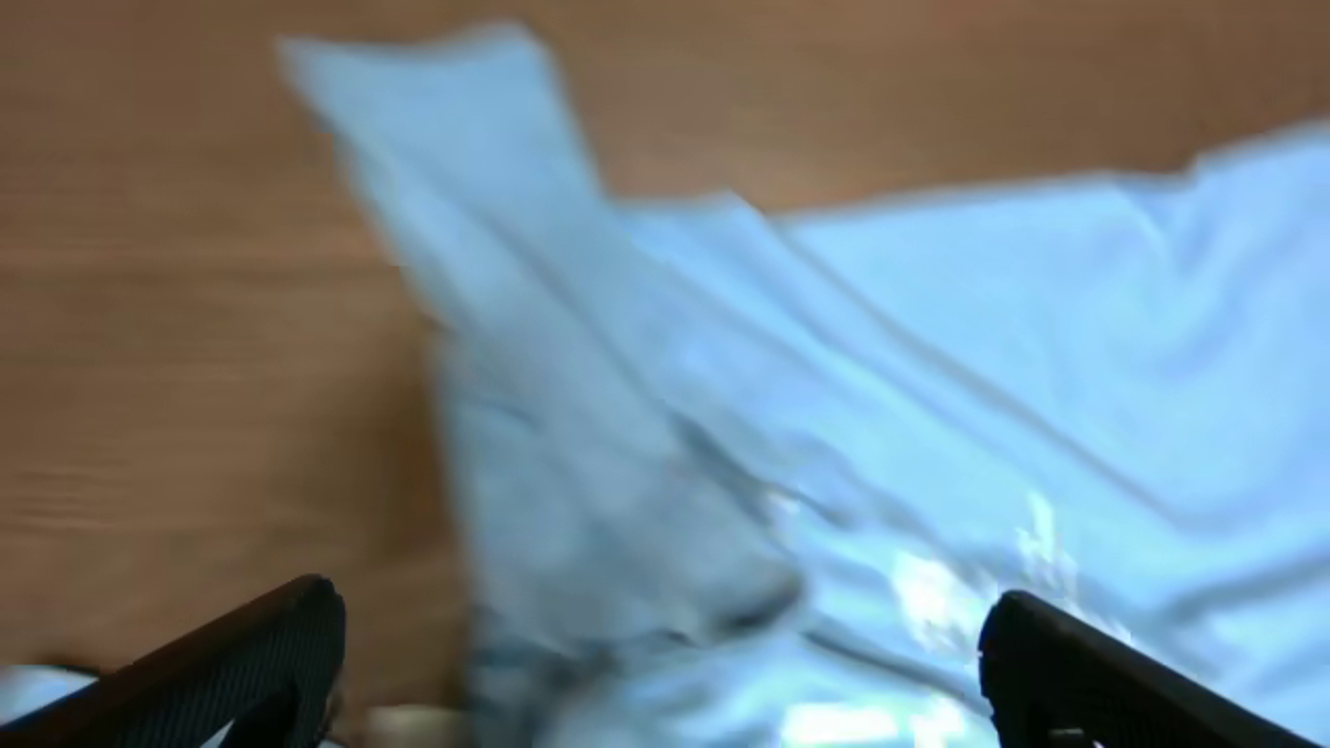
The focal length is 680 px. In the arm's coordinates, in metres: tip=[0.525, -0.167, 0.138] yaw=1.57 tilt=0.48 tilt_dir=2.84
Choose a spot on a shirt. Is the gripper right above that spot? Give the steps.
Shirt: pixel (624, 478)
Where the gripper would land: (602, 472)
Gap right in the picture: about 0.008 m
Gap up in the picture: about -0.002 m
Picture right, in the arm's axes = (cos(yaw), sin(yaw)) = (cos(1.57), sin(1.57)) = (0.001, 1.000)
Picture up, in the arm's axes = (-sin(yaw), cos(yaw)) = (-1.000, 0.001)
Move = gap right * picture right + gap up * picture up = 0.008 * (0.001, 1.000) + (-0.002) * (-1.000, 0.001) = (0.002, 0.008) m
New position = tip + move = (0.525, -0.167) + (0.002, 0.008) = (0.527, -0.159) m
Distance to move = sqrt(0.002^2 + 0.008^2) = 0.008 m
Lined up (within 0.02 m)? 0.008 < 0.02, so yes
